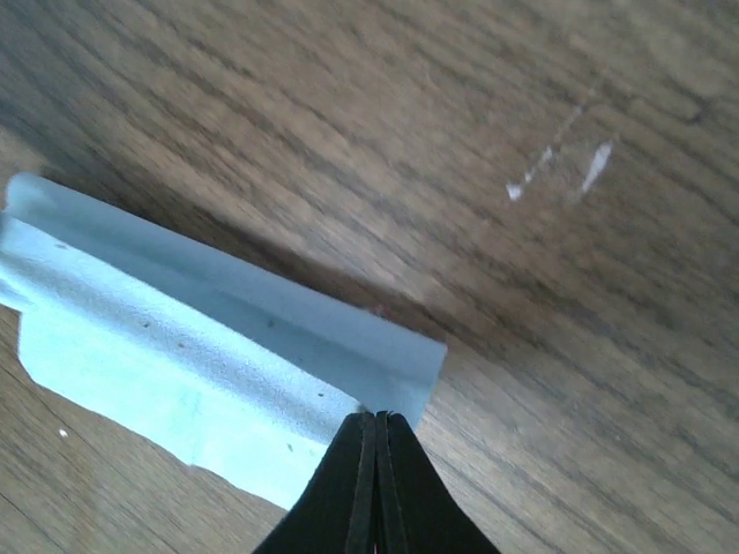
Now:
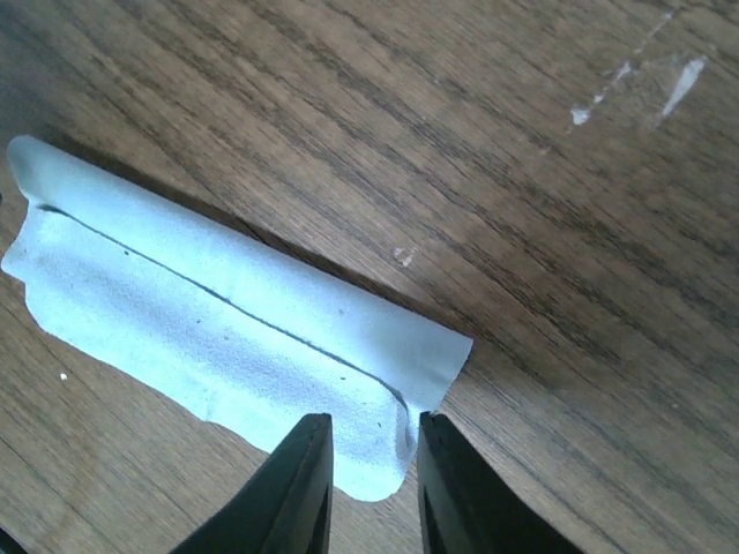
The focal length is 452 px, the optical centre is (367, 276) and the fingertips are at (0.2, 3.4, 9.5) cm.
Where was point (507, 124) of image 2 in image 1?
[453, 199]
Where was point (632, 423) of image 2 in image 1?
[582, 454]
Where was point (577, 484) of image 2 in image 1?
[540, 512]
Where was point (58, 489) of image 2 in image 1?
[59, 542]
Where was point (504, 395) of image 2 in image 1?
[468, 434]
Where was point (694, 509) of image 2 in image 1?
[643, 530]
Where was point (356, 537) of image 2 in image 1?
out of view
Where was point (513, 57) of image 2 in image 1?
[454, 143]
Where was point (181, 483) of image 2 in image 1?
[178, 529]
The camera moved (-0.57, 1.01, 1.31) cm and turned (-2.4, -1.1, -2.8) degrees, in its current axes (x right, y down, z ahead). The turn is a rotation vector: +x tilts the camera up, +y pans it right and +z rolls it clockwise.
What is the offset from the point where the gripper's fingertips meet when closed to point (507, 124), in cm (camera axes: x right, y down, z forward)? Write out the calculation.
Same point in image 1: (453, 199)
Lens distortion: small
With the camera's turn undone = (453, 199) rotated by (2.4, 1.1, 2.8) degrees = (467, 184)
Parallax in y = 184 − 124 = 60 px
Pixels from centre = 184 − 276 = -92 px
Depth = (focal length × move down − pixels from centre × move ahead) ÷ parallax = (452 × 1.01 − (-92) × 1.31) ÷ 60 = (456.52 − (-120.52)) ÷ 60 = 577.04 ÷ 60 = 9.6 cm
Right of the camera = (x − centre x) × depth ÷ focal length = (507 − 367) × 9.6 ÷ 452 = 3.0 cm
Down from the camera = (y − centre y) × depth ÷ focal length = (124 − 276) × 9.6 ÷ 452 = -3.2 cm
Offset = (right, down, depth) − fingertips = (3.0, -3.2, 9.6) − (0.2, 3.4, 9.5) = (2.8, -6.6, 0.1) cm
Between the fingers? no
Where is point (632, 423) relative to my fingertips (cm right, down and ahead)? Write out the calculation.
Same point in image 1: (582, 454)
Lens distortion: small
With the camera's turn undone = (582, 454) rotated by (2.4, 1.1, 2.8) degrees = (581, 444)
Parallax in x = 581 − 632 = -51 px
Pixels from centre = 581 − 367 = 214 px
Depth = (focal length × move right − pixels from centre × move ahead) ÷ parallax = (452 × (-0.57) − 214 × 1.31) ÷ (-51) = (-257.64 − 280.34) ÷ (-51) = -537.98 ÷ (-51) = 10.5 cm
Right of the camera = (x − centre x) × depth ÷ focal length = (632 − 367) × 10.5 ÷ 452 = 6.2 cm
Down from the camera = (y − centre y) × depth ÷ focal length = (423 − 276) × 10.5 ÷ 452 = 3.4 cm
Offset = (right, down, depth) − fingertips = (6.2, 3.4, 10.5) − (0.2, 3.4, 9.5) = (6.0, 0.0, 1.0) cm
Between the fingers? no
